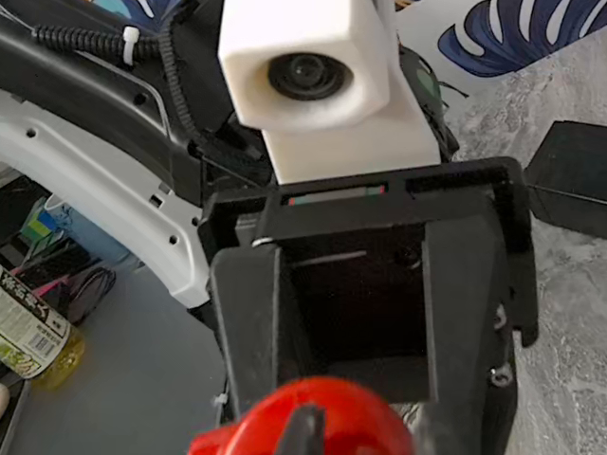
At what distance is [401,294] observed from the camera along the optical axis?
0.606 feet

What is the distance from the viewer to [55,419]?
2.445ft

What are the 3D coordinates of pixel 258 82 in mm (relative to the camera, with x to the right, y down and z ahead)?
(-10, -31, 144)

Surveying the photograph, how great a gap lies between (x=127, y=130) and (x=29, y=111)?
92 millimetres

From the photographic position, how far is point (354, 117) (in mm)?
152

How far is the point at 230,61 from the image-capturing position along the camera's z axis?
5.31 inches

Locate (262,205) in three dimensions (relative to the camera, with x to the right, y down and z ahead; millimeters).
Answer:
(-12, -8, 200)

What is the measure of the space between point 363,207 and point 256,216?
0.035 meters

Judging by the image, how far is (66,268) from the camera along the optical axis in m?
0.913

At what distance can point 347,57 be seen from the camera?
13.5cm

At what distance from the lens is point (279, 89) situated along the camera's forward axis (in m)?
0.148

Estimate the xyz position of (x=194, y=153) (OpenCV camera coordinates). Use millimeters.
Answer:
(-53, -37, 328)

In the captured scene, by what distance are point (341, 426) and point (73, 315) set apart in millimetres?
796

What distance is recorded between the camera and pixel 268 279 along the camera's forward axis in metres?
0.174

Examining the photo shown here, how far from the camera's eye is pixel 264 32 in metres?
0.132
